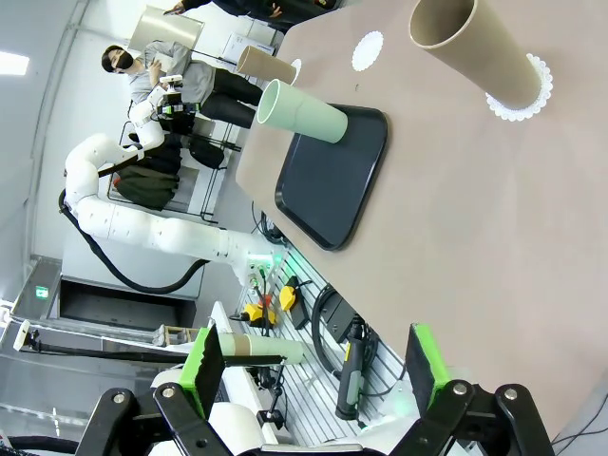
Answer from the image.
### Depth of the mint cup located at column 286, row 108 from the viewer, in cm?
about 57 centimeters

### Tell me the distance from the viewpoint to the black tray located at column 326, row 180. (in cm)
about 68 centimeters

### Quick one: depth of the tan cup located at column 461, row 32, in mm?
about 233 millimeters

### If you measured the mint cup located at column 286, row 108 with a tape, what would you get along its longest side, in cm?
about 17 centimeters

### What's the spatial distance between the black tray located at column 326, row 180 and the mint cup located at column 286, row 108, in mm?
about 170 millimeters

